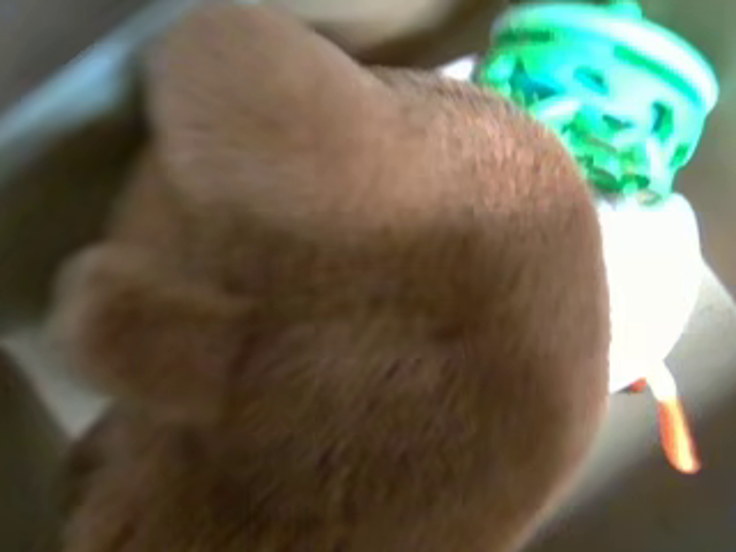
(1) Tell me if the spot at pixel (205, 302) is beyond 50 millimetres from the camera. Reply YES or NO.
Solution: YES.
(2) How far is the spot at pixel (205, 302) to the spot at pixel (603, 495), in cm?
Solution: ~15.3 centimetres.
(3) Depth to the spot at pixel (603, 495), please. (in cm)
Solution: ~21.4 centimetres.
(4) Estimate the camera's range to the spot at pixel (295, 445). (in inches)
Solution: ~4.2 inches.
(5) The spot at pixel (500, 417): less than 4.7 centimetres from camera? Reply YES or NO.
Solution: NO.
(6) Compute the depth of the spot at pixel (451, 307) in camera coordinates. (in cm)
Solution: ~11.1 centimetres.
